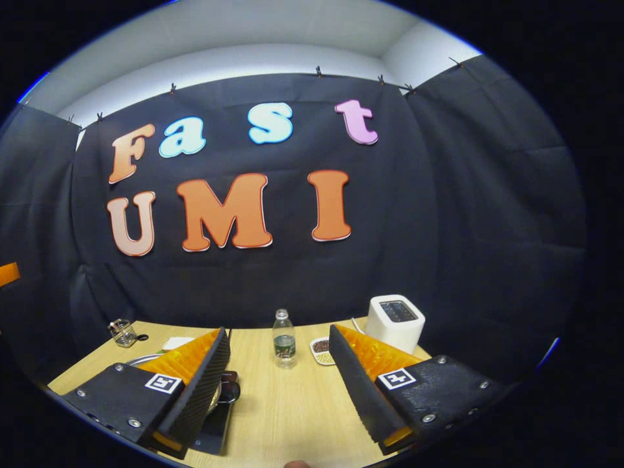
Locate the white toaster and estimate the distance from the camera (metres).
394,320, 0.46 m
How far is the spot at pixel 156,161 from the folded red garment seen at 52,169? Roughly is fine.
not visible
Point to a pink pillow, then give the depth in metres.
pink pillow not visible
